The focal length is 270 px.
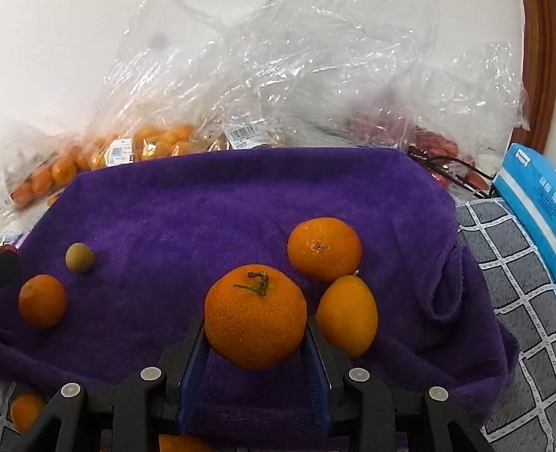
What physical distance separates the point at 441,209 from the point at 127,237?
0.242 metres

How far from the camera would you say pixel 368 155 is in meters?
0.225

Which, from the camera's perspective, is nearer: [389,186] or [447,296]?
[447,296]

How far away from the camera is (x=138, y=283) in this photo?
0.165m

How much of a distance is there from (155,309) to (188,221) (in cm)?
8.4

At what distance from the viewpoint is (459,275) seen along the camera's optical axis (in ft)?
0.403

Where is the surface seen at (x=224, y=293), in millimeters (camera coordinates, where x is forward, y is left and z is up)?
(99, 20, -25)

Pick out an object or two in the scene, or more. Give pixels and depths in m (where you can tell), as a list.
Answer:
- blue tissue pack (551,226)
- yellow-orange oval fruit (346,314): 0.117 m
- small yellow-green fruit (80,256): 0.165 m
- stem (261,287): 0.099 m

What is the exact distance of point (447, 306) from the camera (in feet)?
0.393

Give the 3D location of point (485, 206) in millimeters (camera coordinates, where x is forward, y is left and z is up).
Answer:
(205, -197, 24)

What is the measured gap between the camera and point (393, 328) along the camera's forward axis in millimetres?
133

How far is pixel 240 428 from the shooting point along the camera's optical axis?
7.9 cm

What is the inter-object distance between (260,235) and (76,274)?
150mm

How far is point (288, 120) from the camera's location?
24.7 centimetres

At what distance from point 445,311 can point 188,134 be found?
30.2cm

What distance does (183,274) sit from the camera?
0.559ft

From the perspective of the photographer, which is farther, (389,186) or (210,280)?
(389,186)

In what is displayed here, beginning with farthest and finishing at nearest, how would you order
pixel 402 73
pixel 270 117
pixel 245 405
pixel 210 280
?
pixel 270 117, pixel 402 73, pixel 210 280, pixel 245 405
